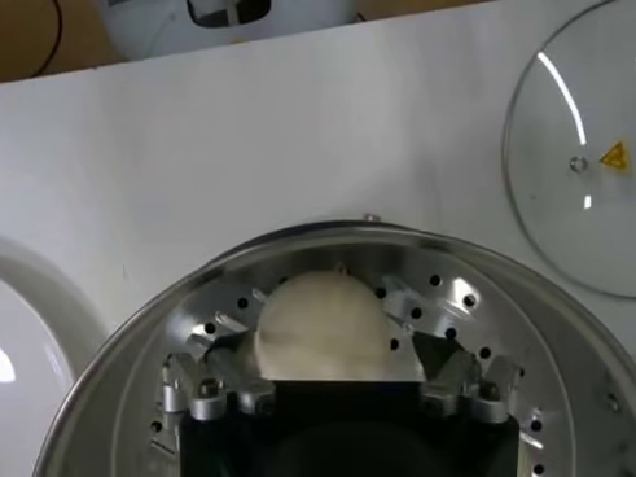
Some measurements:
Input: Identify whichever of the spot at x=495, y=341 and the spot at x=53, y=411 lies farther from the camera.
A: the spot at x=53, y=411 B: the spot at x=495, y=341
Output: A
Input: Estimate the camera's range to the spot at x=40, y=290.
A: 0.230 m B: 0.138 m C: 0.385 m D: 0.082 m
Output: C
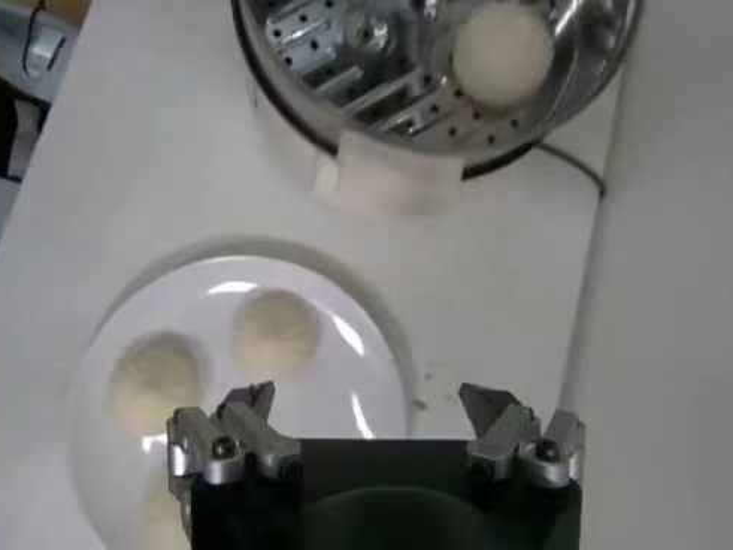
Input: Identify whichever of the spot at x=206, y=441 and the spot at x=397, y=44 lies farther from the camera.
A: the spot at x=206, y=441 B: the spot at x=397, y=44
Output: B
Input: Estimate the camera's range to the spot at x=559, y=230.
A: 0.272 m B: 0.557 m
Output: B
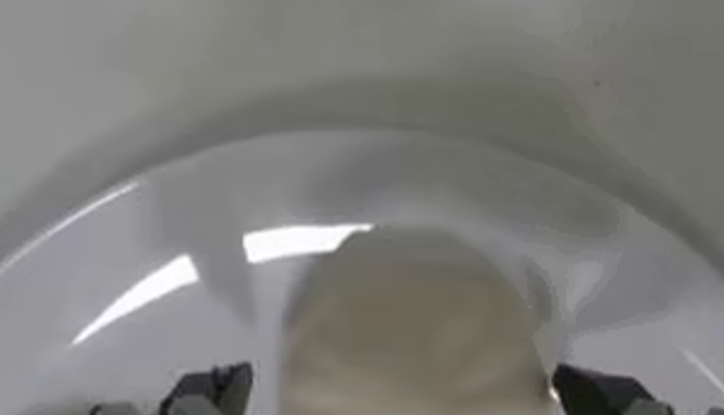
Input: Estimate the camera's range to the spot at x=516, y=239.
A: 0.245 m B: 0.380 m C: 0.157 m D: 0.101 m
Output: A
